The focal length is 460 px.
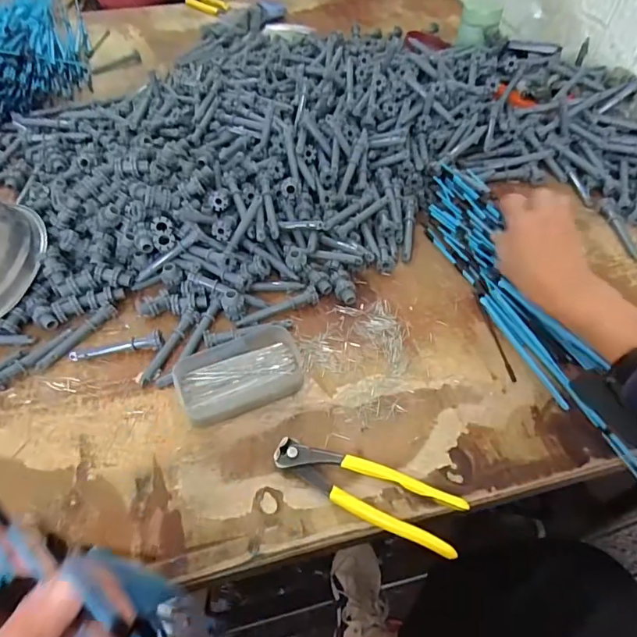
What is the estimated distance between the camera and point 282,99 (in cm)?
69.7

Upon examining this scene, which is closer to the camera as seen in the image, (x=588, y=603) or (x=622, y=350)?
(x=622, y=350)

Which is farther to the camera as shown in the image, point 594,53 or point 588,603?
point 594,53

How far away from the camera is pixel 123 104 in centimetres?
79.0

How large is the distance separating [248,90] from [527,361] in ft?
1.822

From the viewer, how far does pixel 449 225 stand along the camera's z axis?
1.916 feet

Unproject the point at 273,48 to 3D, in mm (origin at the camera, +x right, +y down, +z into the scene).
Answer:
(-78, -471, 805)

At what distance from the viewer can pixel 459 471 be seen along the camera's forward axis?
0.410 m

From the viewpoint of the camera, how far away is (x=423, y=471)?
1.346 feet

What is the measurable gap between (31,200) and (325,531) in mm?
558

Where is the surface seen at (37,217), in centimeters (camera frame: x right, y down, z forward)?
(-35.2, -12.6, 57.5)

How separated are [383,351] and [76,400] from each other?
315mm

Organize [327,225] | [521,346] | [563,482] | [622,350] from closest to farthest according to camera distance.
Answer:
[622,350], [563,482], [521,346], [327,225]

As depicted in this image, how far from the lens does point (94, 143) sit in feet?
2.256

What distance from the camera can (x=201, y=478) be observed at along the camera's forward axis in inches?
16.12

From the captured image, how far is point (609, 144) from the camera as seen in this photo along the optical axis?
2.164 feet

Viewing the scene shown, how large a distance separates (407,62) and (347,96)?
11.4 centimetres

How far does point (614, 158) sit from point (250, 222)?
0.540m

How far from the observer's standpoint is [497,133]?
2.220 ft

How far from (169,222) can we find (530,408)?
0.440 meters

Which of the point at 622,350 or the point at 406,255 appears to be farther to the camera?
the point at 406,255

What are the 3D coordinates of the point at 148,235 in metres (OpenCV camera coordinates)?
(-0.193, -0.095, 0.524)

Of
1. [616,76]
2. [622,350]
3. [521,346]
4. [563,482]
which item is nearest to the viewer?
[622,350]
